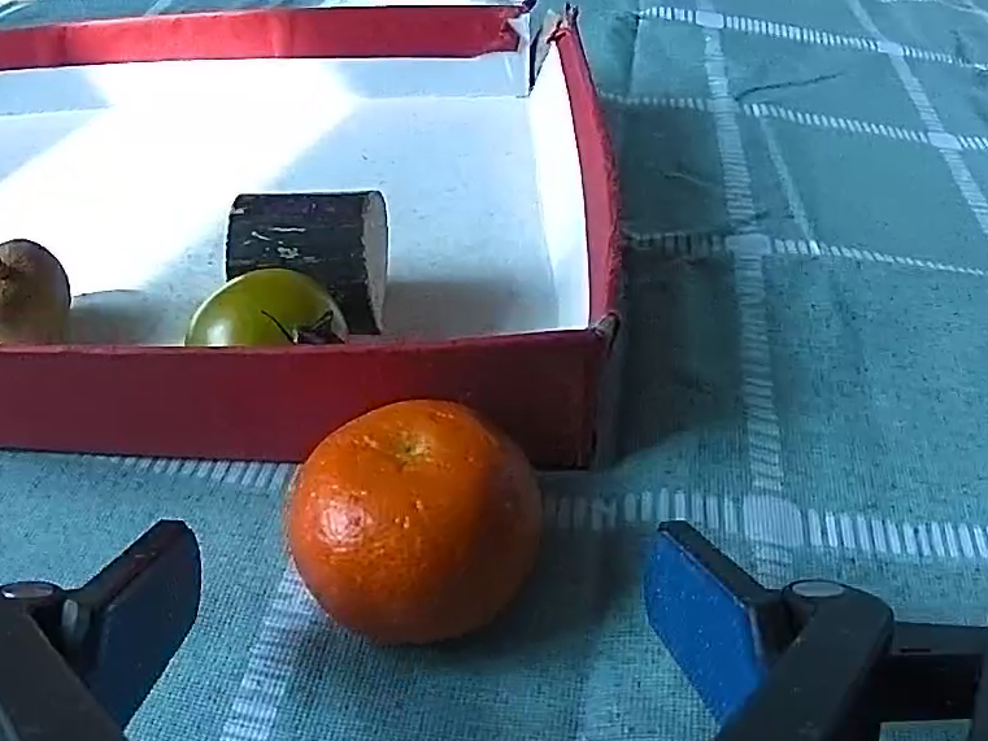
1. The kiwi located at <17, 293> is the destination. Which way should the orange located at <414, 510> be pushed: left or right? Return JSON.
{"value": "left"}
2. Is the orange located at <414, 510> narrow enough to fit between fingers with a 10 cm opening? Return JSON.
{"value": true}
3. To get to the orange located at <414, 510>, does the kiwi need to travel up or down in the frame? Return JSON.
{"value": "down"}
